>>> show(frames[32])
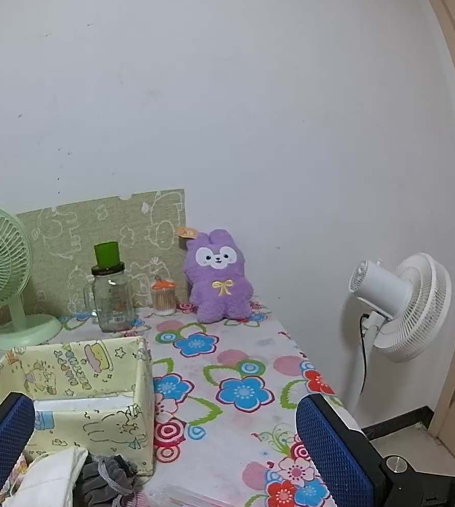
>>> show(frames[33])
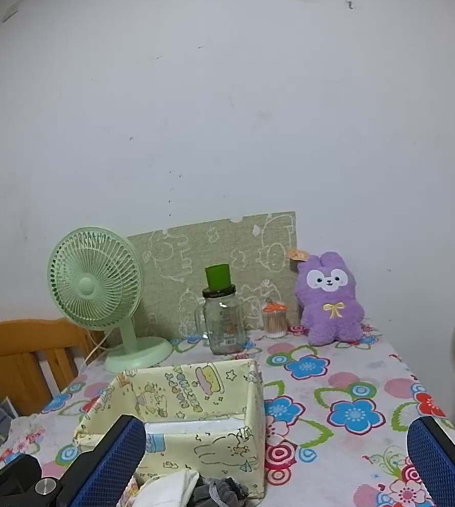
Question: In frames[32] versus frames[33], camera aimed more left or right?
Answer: Right

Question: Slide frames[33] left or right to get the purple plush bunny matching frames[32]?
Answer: Left

